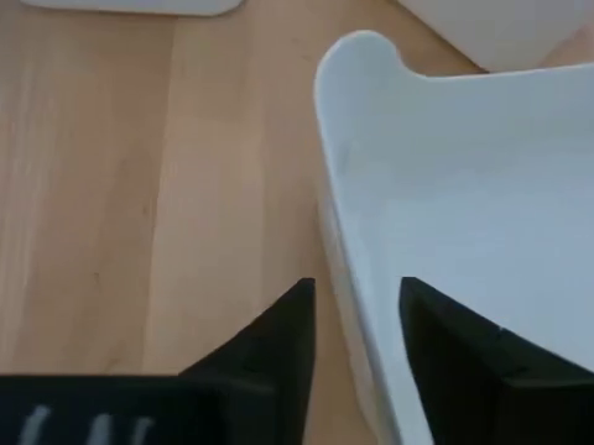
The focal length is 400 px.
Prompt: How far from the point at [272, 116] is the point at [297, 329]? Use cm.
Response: 14 cm or so.

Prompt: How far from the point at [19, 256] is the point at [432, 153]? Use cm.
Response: 17 cm or so.

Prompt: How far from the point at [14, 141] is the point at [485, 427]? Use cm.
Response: 21 cm or so.

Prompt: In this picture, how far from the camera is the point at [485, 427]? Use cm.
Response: Estimated at 6 cm.

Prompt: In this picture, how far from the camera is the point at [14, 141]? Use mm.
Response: Depth: 184 mm.

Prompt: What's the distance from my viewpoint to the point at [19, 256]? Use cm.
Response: It's roughly 17 cm from the lens.

